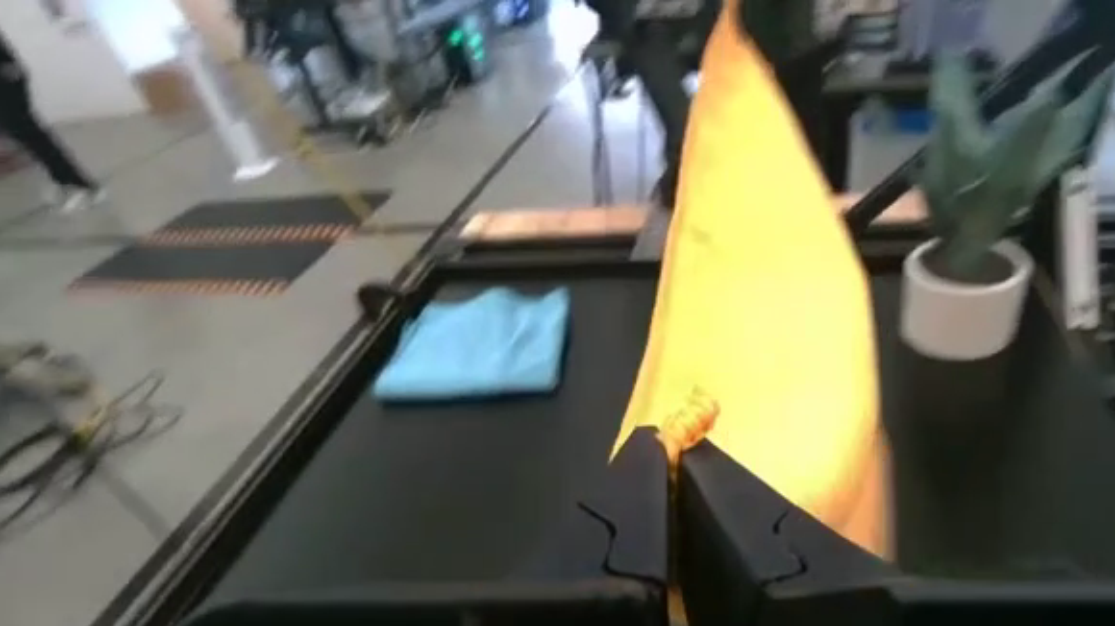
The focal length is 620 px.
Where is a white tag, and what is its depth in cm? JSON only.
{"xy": [1077, 192], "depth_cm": 57.3}
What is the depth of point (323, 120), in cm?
428.1
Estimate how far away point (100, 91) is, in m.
4.72
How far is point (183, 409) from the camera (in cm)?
221.9
